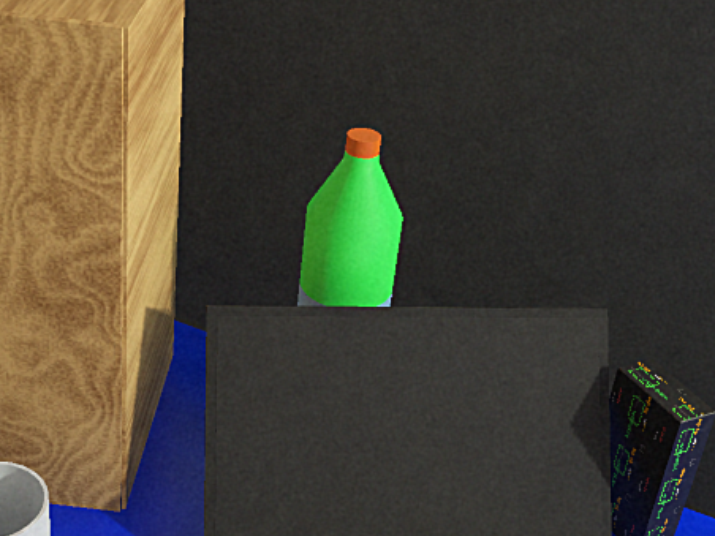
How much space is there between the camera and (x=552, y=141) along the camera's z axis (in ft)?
4.324

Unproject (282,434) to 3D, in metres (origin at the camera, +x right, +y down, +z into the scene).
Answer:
(-0.064, 0.140, 0.946)

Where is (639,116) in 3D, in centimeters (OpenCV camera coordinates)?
(31.6, -17.0, 126.2)

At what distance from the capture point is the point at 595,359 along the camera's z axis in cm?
100.3

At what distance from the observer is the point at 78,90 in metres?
0.785

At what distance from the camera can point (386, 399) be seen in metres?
0.965

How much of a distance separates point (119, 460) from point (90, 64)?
0.361 meters

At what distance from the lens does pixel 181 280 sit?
165.8 centimetres

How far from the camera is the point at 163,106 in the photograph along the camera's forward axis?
37.40 inches

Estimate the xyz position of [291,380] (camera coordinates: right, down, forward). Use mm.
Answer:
(-56, 95, 950)

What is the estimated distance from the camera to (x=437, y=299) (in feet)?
4.866

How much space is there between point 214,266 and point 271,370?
2.266ft

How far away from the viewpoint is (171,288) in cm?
112.7

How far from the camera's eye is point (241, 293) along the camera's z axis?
63.78 inches
